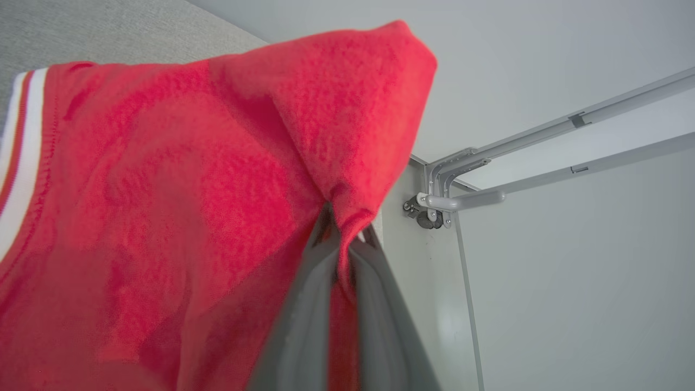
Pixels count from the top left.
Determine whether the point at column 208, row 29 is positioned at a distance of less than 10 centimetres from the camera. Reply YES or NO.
NO
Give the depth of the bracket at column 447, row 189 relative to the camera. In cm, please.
Around 82.4 centimetres
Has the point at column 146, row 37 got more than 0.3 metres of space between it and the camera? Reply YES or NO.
NO
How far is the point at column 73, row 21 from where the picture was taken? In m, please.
Around 0.158 metres
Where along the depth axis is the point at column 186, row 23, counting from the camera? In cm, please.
Around 21.2 centimetres
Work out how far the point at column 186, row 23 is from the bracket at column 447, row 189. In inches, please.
Around 30.2 inches
